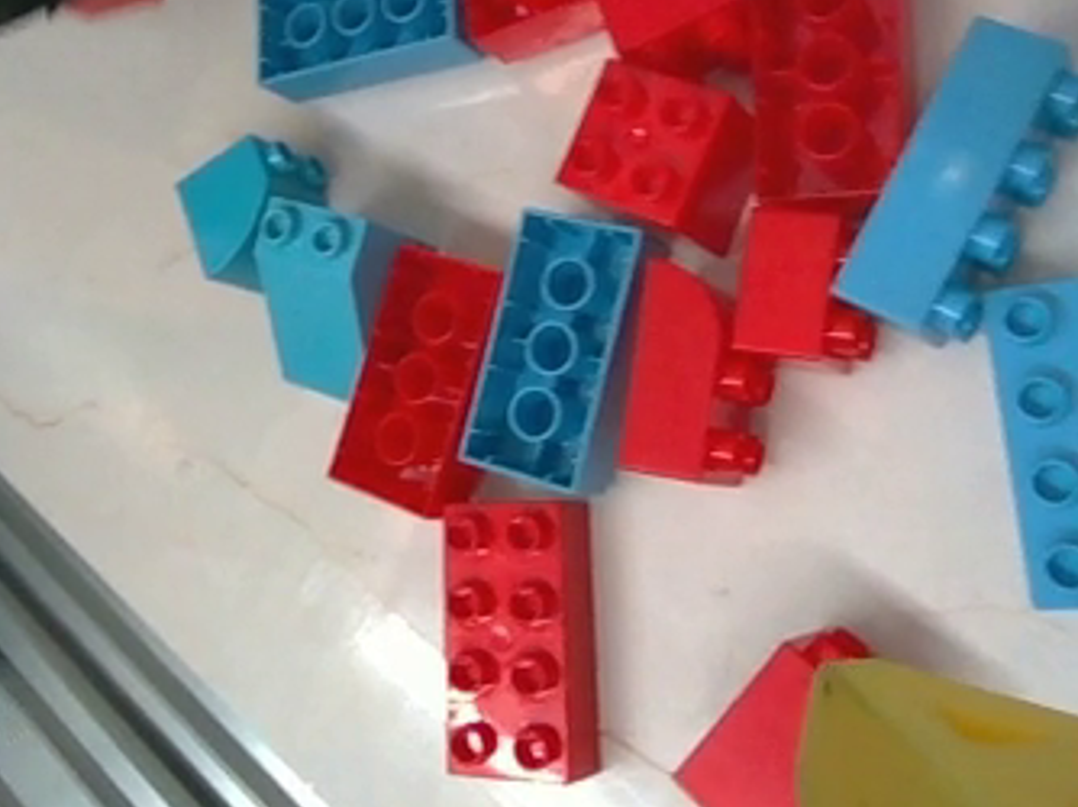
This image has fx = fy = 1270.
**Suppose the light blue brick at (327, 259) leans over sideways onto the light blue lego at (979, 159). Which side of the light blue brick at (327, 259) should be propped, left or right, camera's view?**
right

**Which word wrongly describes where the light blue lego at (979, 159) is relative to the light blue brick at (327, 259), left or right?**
left

